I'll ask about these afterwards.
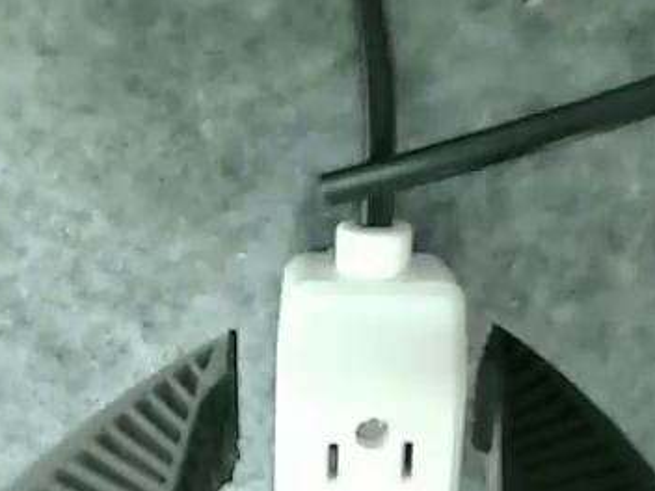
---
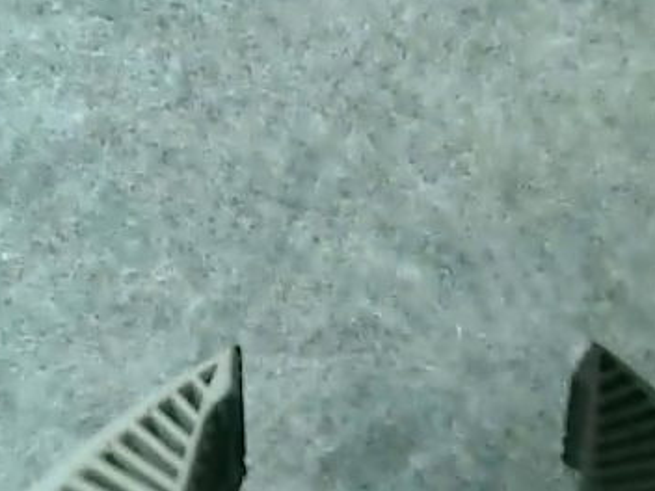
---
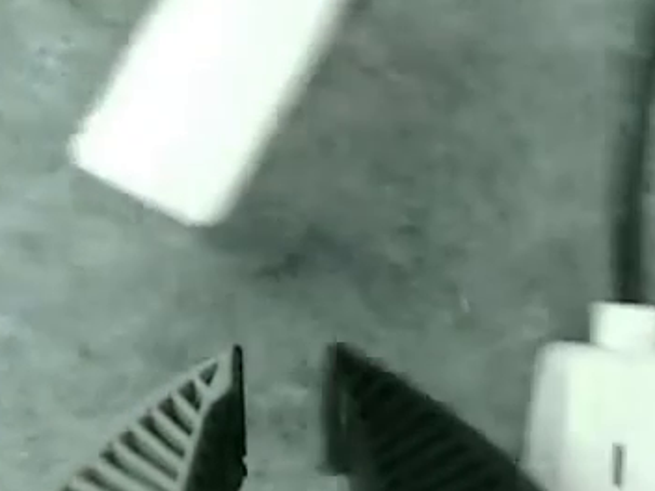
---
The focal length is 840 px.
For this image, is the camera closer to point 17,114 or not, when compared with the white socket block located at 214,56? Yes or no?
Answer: no
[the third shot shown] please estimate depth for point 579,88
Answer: Approximately 140 millimetres.
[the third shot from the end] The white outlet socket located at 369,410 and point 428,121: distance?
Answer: My estimate is 45 millimetres.
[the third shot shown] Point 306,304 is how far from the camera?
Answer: Maybe 143 millimetres.
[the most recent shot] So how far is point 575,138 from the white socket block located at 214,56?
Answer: About 65 millimetres, straight-line.
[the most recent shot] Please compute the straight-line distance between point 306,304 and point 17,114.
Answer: My estimate is 56 millimetres.
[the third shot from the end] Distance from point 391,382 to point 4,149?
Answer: About 68 millimetres apart.
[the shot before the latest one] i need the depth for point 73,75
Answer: 164 millimetres from the camera.
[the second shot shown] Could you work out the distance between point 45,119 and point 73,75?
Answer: Best guess: 10 millimetres.
